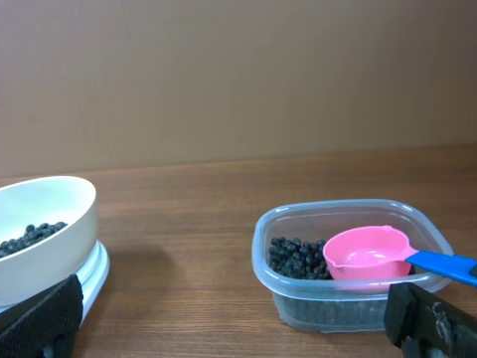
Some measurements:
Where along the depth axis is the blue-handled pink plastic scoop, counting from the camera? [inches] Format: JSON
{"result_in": 11.6}

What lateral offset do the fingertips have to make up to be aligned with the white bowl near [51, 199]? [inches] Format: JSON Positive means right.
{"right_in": -9.2}

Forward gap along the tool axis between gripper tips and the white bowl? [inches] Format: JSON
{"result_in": 10.8}

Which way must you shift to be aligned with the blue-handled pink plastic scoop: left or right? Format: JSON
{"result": "right"}

